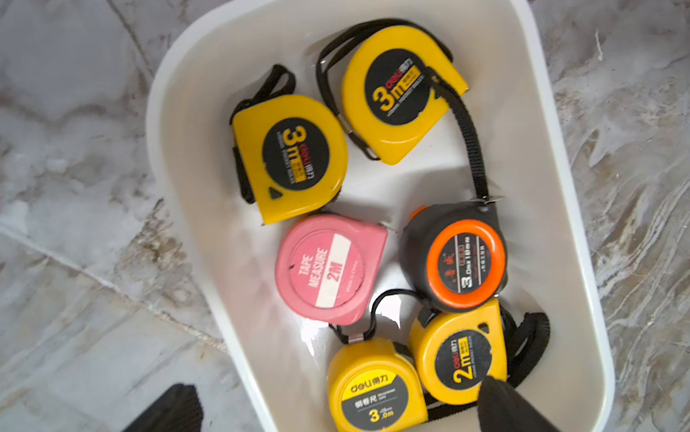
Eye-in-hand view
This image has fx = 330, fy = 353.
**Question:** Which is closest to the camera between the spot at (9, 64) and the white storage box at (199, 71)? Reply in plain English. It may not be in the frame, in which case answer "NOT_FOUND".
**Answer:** The closer one is the white storage box at (199, 71).

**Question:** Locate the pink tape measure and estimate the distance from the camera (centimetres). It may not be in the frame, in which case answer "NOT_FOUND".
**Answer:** (330, 268), 18.8 cm

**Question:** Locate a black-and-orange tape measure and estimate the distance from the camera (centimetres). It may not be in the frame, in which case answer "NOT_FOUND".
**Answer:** (459, 261), 17.8 cm

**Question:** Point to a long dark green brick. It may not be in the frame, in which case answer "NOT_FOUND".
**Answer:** NOT_FOUND

